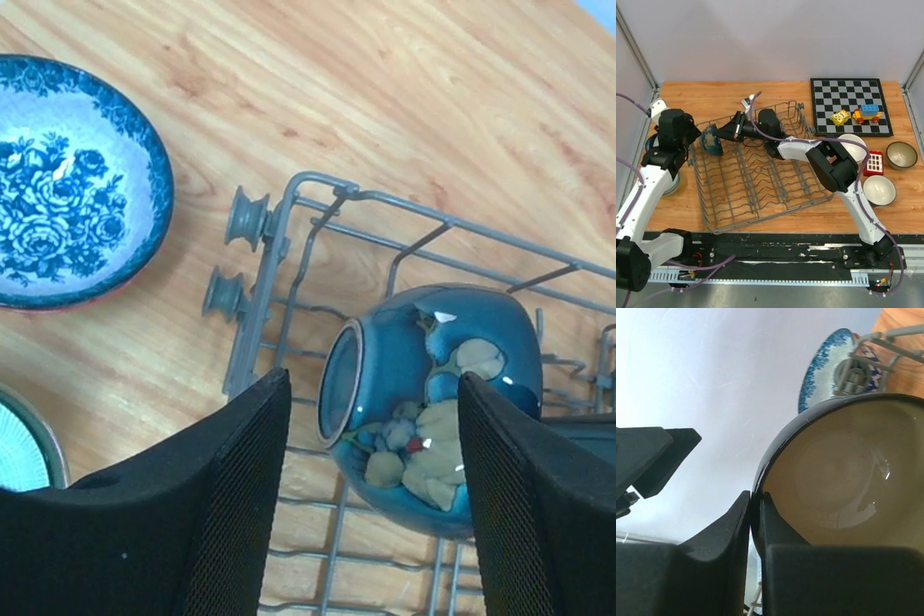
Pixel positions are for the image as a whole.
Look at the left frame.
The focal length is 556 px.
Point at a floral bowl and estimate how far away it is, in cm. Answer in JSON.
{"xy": [16, 180], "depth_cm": 27.7}
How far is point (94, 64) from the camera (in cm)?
32.7
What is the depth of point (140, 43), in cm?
33.9
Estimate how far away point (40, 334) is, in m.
0.296
